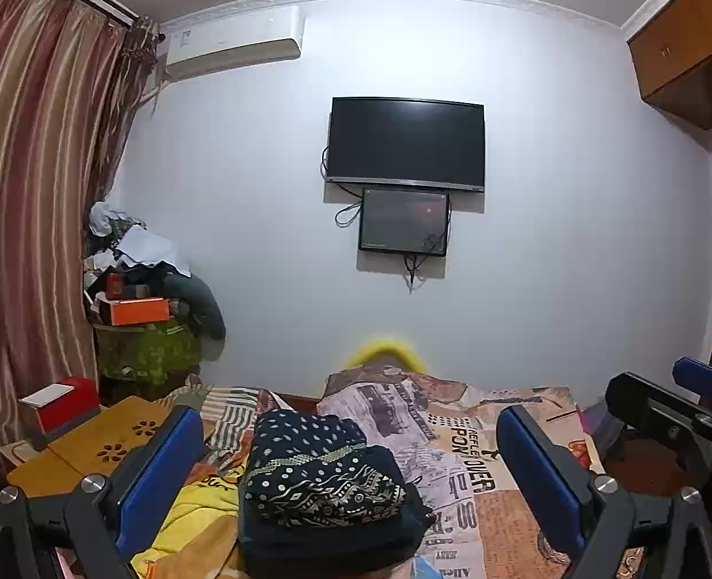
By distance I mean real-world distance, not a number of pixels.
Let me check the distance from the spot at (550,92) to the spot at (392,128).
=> Roughly 0.89 m
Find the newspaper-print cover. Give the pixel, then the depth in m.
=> (475,490), 0.52 m
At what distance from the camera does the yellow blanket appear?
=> Roughly 0.37 m
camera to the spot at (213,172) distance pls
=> Roughly 1.71 m
